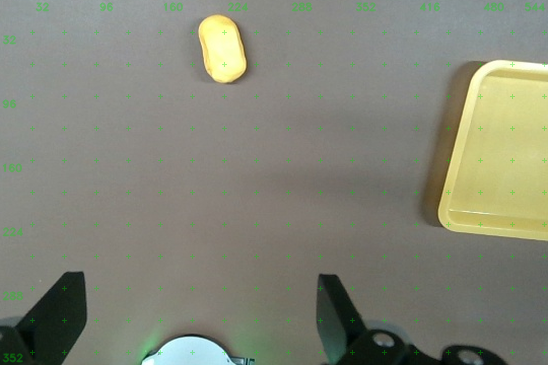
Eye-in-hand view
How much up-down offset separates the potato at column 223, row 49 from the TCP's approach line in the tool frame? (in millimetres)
I'd say 166 millimeters up.
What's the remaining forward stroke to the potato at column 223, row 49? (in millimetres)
The potato at column 223, row 49: 376 millimeters.
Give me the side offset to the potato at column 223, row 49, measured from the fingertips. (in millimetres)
Maybe 6 millimeters to the right.
